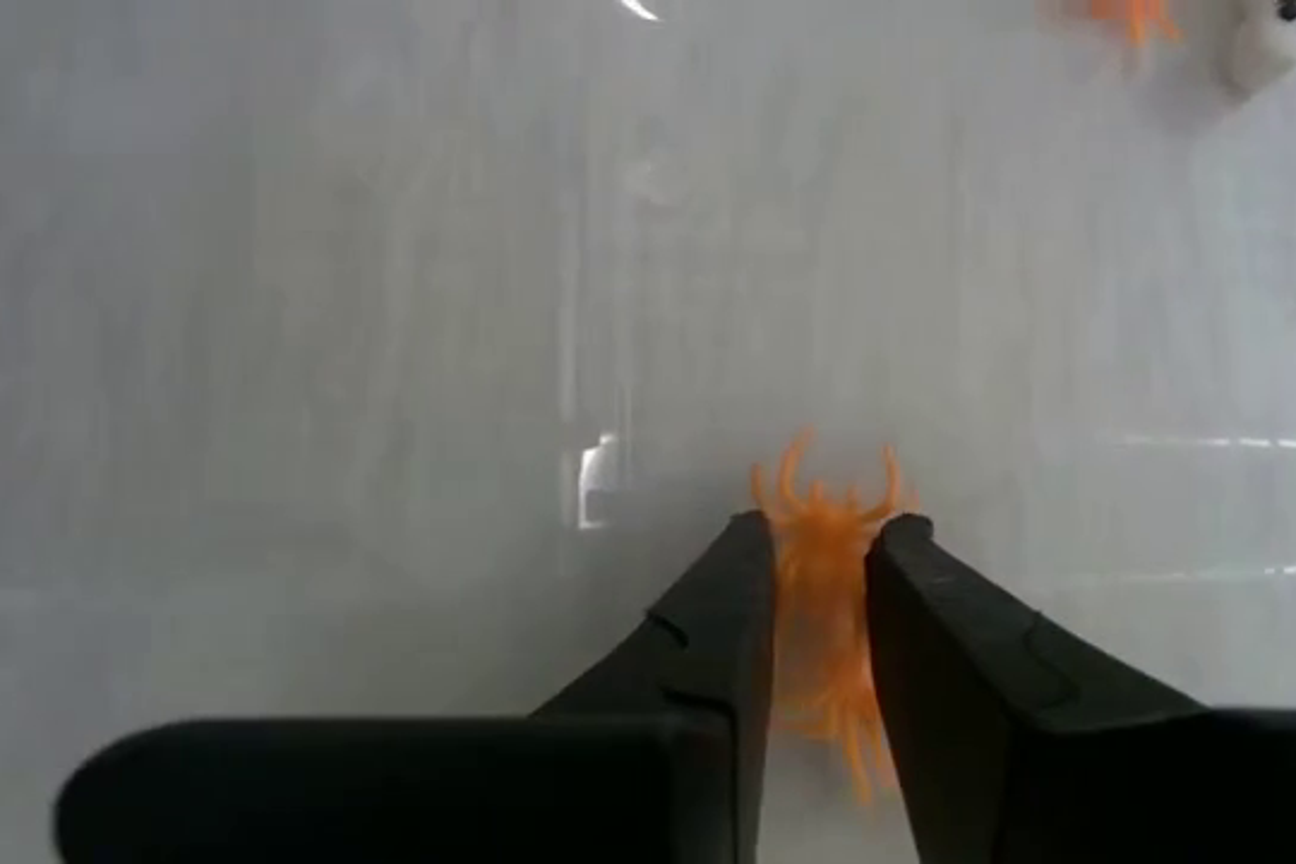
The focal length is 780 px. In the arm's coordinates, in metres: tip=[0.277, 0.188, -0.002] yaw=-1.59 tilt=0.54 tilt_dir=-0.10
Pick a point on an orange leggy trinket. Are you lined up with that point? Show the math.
Orange leggy trinket: pixel (826, 507)
Where the gripper would land: (833, 560)
Error right in the picture ≈ -0.001 m
Error up in the picture ≈ 0.008 m
Picture right, in the arm's axes = (cos(yaw), sin(yaw)) = (cos(-1.59), sin(-1.59)) = (-0.019, -1.000)
Picture up, in the arm's axes = (-sin(yaw), cos(yaw)) = (1.000, -0.019)
Move = error right × picture right + error up × picture up = -0.001 × (-0.019, -1.000) + 0.008 × (1.000, -0.019) = (0.008, 0.001) m
Target = tip + move = (0.277, 0.188) + (0.008, 0.001) = (0.285, 0.189) m
Distance to move = √(0.008² + 0.001²) = 0.008 m
Lined up (within 0.02 m)? 0.008 < 0.02, so yes
